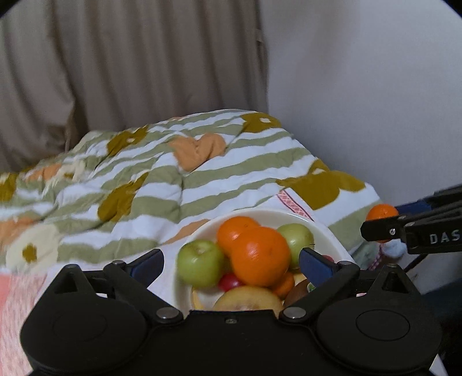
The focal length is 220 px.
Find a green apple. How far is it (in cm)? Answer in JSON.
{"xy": [200, 263], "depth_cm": 20.6}
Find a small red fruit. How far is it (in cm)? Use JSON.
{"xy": [229, 282], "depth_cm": 21.6}
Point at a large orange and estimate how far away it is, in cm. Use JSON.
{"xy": [260, 255], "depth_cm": 18.4}
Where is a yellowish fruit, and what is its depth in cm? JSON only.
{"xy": [248, 301], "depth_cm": 16.1}
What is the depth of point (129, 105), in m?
1.072
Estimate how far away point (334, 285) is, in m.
0.076
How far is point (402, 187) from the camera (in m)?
0.545
